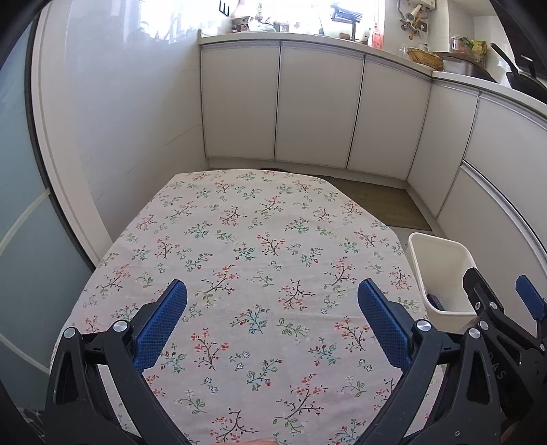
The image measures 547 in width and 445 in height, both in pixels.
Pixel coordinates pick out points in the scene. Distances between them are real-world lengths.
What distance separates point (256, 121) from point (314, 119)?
29.1 cm

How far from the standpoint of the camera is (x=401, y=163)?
102.0cm

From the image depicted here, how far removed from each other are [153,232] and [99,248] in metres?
0.14

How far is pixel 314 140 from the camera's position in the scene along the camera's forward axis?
1.02 metres

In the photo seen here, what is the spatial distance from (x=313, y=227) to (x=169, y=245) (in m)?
0.29

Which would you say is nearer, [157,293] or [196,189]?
[157,293]

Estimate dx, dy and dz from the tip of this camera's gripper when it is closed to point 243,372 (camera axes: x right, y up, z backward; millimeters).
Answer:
(-37, -149, -81)

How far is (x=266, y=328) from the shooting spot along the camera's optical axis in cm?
26.4

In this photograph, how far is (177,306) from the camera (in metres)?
0.10

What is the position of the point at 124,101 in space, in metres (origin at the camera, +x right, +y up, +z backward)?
(-0.442, 0.363, -0.429)

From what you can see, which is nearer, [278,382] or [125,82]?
[278,382]

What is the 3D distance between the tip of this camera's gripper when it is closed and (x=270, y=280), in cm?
20.4

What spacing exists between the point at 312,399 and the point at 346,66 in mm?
1144

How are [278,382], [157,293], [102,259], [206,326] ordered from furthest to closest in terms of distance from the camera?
[102,259], [157,293], [206,326], [278,382]

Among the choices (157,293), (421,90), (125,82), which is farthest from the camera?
(421,90)

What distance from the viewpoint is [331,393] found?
0.19 metres

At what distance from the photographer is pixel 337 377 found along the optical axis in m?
0.21

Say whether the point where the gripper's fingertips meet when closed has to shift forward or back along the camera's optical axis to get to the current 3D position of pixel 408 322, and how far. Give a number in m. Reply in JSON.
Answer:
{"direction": "back", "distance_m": 0.064}

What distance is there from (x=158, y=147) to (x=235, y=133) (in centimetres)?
47.0

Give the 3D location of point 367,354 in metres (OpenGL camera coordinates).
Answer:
(0.129, -0.180, -0.229)

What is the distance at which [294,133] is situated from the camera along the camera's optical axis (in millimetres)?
1007

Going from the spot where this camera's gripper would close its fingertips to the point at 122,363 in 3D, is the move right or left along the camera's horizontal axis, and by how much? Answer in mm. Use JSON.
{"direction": "left", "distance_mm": 48}

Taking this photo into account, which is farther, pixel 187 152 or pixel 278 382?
pixel 187 152

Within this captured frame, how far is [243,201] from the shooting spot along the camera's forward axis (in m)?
0.47

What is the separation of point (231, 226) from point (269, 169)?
82.0 centimetres

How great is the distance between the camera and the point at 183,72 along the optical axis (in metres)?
0.69

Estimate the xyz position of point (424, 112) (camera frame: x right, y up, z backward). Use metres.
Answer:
(0.810, 0.596, -0.802)
